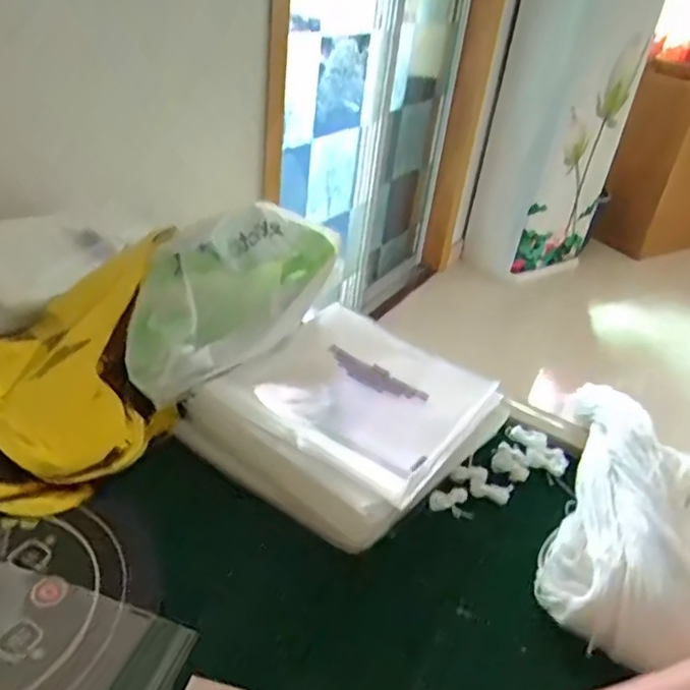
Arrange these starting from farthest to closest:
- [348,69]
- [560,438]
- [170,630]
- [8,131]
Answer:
[348,69] → [8,131] → [560,438] → [170,630]

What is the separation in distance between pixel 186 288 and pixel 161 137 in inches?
38.24

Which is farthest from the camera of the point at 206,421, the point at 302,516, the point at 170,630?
the point at 206,421

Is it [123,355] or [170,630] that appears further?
[123,355]

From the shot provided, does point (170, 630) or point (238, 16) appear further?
point (238, 16)

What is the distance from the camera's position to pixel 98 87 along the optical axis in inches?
52.44

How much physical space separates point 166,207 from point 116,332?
1.065 meters

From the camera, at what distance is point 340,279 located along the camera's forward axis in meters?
2.471

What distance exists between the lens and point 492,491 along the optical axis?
21.57 inches

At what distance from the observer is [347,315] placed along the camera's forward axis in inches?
26.83

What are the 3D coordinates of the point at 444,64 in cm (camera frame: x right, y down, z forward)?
(43.0, -121.5, 270.4)

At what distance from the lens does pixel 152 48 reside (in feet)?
4.161

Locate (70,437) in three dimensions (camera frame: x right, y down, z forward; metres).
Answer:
(-0.227, 0.076, 0.517)

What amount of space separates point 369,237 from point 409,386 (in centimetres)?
188.9

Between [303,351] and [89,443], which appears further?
[303,351]

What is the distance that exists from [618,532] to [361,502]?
18.9cm

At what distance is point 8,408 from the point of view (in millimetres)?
531

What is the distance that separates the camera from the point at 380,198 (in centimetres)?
246.5

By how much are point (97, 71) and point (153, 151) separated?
0.200 m

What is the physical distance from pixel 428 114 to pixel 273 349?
2.396 meters

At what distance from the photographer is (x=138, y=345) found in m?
0.558

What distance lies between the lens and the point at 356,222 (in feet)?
7.225

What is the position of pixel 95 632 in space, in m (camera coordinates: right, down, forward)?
(-0.159, 0.183, 0.397)
